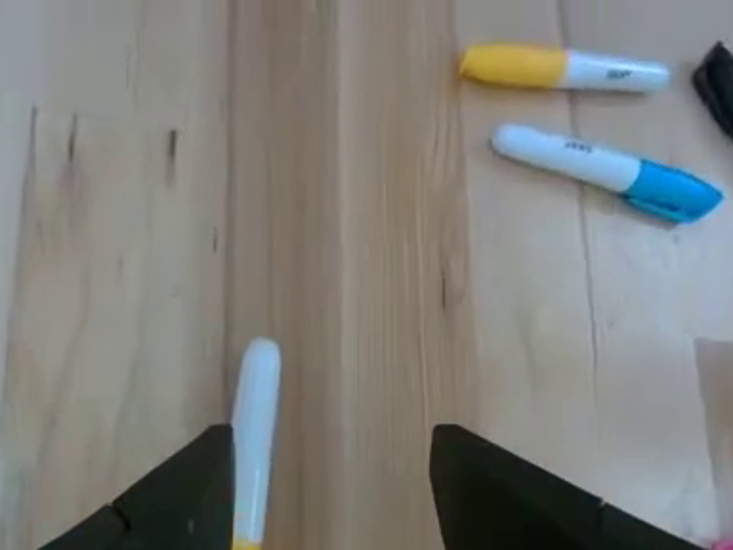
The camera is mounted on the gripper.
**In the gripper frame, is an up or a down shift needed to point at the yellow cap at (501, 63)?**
You'd move up.

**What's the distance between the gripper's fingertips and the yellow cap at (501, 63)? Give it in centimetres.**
It's 16.3 centimetres.

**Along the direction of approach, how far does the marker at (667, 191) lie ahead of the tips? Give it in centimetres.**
Approximately 12.0 centimetres.

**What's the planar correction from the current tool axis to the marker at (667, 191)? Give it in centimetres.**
Go 12.1 centimetres to the right and 3.4 centimetres up.

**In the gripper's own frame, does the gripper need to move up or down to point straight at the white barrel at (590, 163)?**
Shift up.

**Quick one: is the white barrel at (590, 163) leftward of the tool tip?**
No

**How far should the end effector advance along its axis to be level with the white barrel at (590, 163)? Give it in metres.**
Roughly 0.118 metres.

